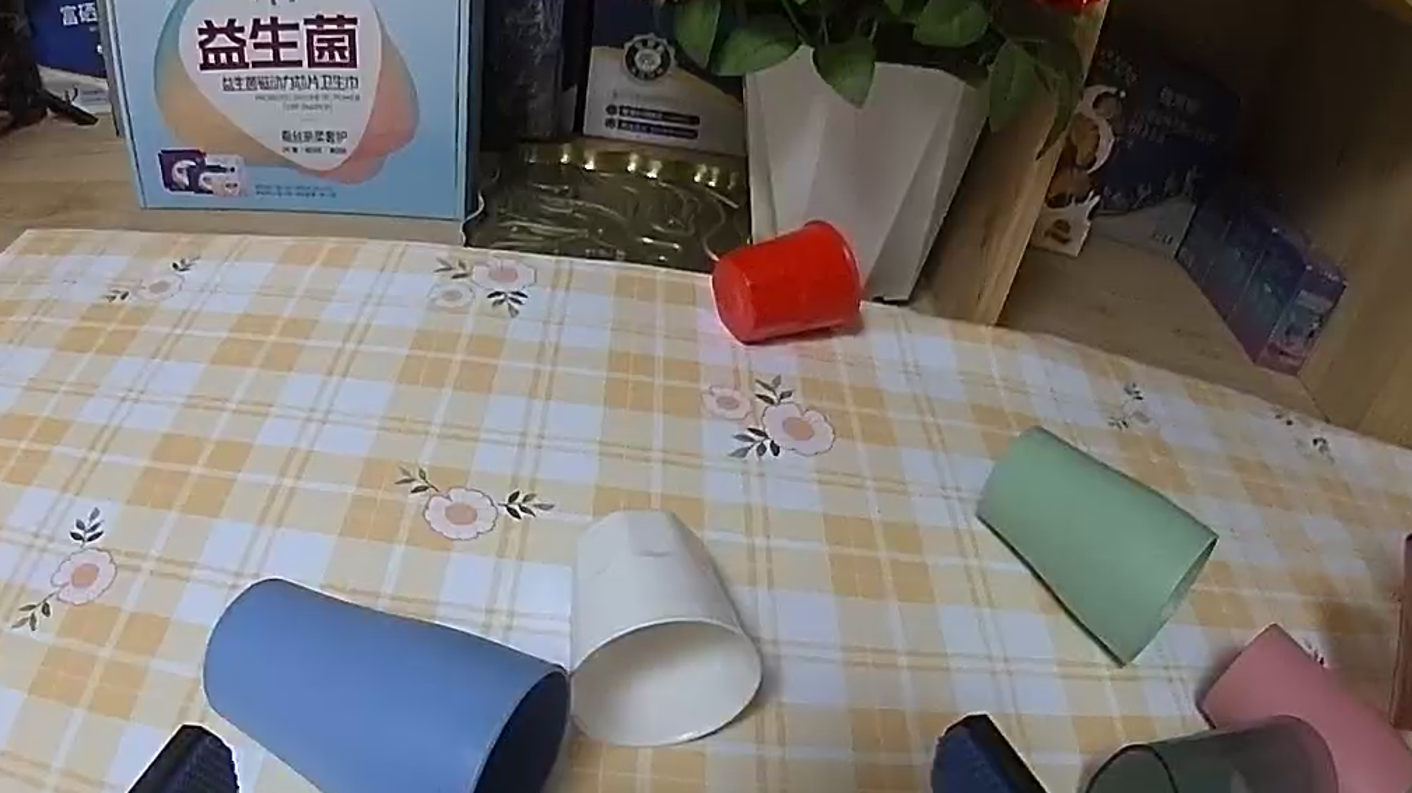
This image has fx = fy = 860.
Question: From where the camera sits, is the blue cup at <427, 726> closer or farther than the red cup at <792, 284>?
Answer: closer

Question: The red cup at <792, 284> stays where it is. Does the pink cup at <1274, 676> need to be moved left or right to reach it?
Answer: left

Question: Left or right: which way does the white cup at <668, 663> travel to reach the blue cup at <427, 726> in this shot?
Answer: left

